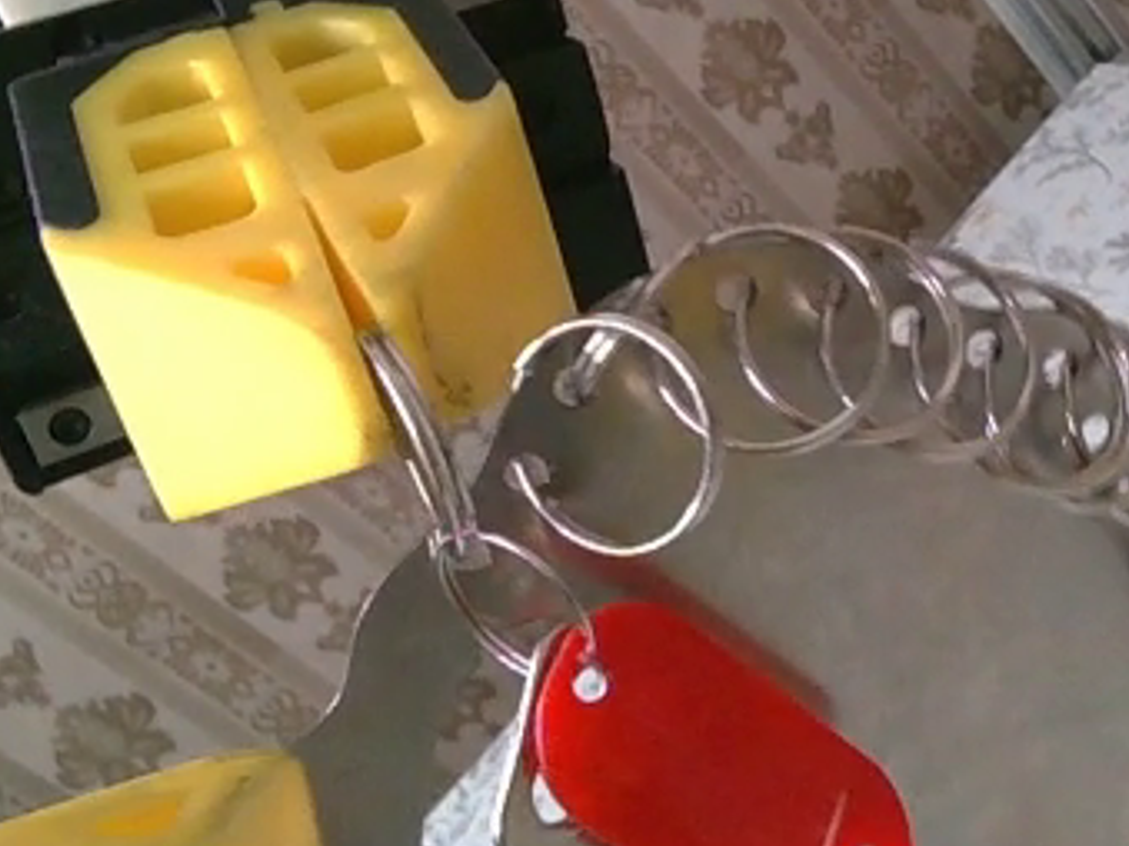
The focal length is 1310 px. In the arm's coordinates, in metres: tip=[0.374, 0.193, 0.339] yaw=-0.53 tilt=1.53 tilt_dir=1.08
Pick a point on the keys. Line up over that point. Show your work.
Keys: pixel (717, 797)
Spot straight below the gripper: below the image
Offset right in the image ≈ -0.026 m
Offset up in the image ≈ 0.035 m
Image right, in the arm's axes = (cos(yaw), sin(yaw)) = (cos(-0.53), sin(-0.53)) = (0.863, -0.506)
Image up, in the arm's axes = (-sin(yaw), cos(yaw)) = (0.506, 0.863)
Move = offset right · image right + offset up · image up = -0.026 · (0.863, -0.506) + 0.035 · (0.506, 0.863) = (-0.005, 0.043) m
Goal = tip + move = (0.374, 0.193) + (-0.005, 0.043) = (0.369, 0.236) m
Distance to move = √((-0.005)² + 0.043²) = 0.043 m
Lined up to begin with (within 0.02 m)? 0.043 ≥ 0.02, so no
